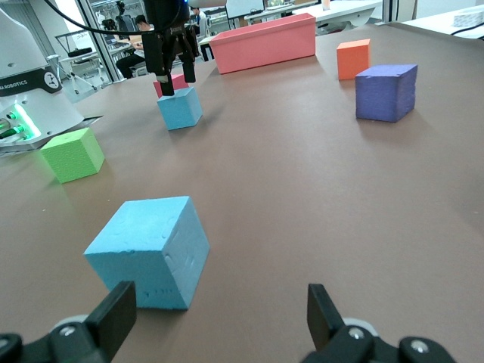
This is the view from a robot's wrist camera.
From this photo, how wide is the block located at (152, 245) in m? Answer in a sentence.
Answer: The true width of the block located at (152, 245) is 0.093 metres.
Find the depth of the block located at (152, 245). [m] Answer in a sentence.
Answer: The depth of the block located at (152, 245) is 0.188 metres.
